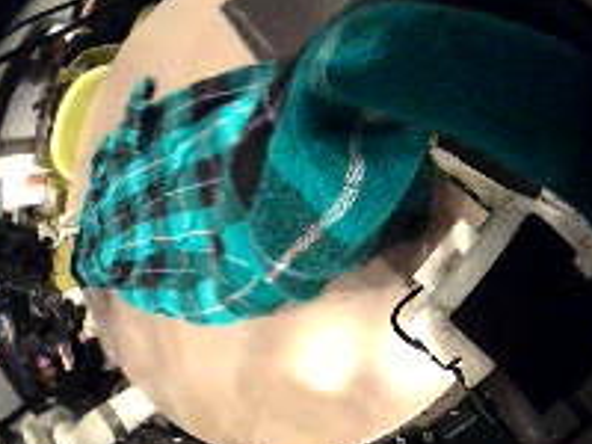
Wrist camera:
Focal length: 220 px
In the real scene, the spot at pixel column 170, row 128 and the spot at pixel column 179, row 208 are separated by 8.9 centimeters, point to point.
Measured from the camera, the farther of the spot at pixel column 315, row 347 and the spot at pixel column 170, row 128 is the spot at pixel column 170, row 128.
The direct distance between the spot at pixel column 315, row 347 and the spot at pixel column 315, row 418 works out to 9.1 centimeters.
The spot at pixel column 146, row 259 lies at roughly 24.7 centimeters from the camera.
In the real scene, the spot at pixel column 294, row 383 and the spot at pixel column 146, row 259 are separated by 22.1 centimeters, point to point.
